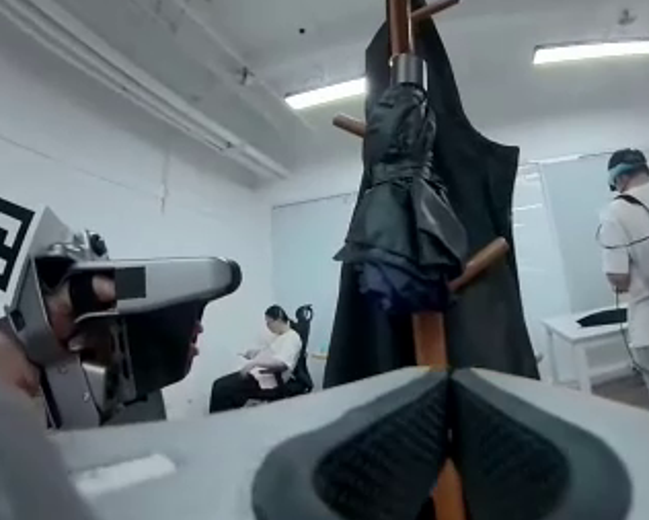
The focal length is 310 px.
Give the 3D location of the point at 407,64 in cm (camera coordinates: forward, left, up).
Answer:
(30.1, -8.1, 21.9)

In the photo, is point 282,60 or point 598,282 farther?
point 282,60

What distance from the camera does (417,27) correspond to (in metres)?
0.372

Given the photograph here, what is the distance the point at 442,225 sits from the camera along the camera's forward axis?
0.783 feet

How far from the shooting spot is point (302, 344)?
3.153 m

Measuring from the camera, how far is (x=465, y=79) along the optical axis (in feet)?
10.021

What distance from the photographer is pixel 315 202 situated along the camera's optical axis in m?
3.981

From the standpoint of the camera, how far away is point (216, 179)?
12.482 ft

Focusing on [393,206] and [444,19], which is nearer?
[393,206]

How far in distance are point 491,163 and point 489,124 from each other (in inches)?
136.85

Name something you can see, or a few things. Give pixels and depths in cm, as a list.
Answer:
- pole [432, 342]: 30.0 cm

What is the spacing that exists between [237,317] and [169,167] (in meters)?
1.752

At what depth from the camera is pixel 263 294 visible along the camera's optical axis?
13.598 ft

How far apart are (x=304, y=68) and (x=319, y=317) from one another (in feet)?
9.431

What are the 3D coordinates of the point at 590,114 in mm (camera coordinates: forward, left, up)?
(2472, -3012, 1713)

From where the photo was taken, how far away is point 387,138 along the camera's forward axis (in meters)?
0.268

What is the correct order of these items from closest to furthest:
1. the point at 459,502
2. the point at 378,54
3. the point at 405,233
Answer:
the point at 405,233 < the point at 459,502 < the point at 378,54

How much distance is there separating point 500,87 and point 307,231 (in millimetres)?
3027
